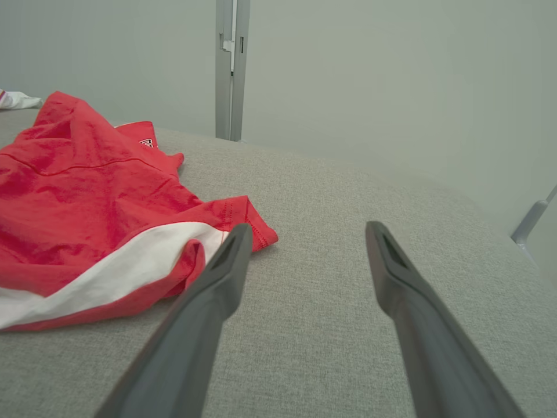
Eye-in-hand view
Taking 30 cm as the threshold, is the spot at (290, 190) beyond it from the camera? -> Yes.
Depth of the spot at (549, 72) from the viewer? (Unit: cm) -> 64.0 cm.
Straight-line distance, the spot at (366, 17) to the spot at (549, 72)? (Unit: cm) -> 47.9 cm.
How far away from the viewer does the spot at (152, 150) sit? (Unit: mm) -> 306 mm.
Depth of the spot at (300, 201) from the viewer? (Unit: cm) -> 35.1 cm.
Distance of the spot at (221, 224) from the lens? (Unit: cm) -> 24.9 cm.
